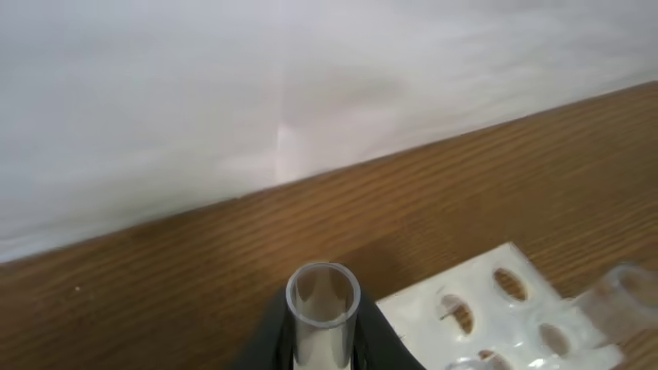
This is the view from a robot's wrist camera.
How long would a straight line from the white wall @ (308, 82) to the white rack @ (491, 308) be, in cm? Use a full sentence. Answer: The 3D distance between the white wall @ (308, 82) and the white rack @ (491, 308) comes to 20.1 centimetres.
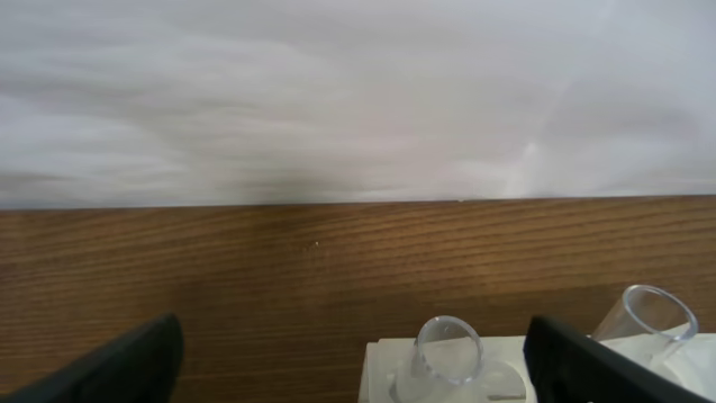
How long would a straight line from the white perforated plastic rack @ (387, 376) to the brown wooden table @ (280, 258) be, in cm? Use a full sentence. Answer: The 3D distance between the white perforated plastic rack @ (387, 376) and the brown wooden table @ (280, 258) comes to 14.7 centimetres.
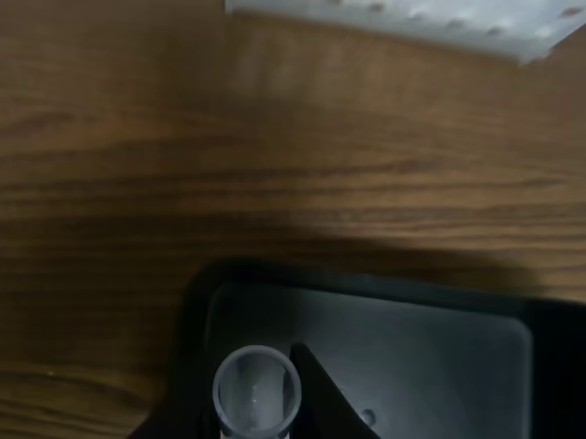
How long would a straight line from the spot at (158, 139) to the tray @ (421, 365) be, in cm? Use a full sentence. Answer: The 3D distance between the spot at (158, 139) and the tray @ (421, 365) comes to 17.4 centimetres.
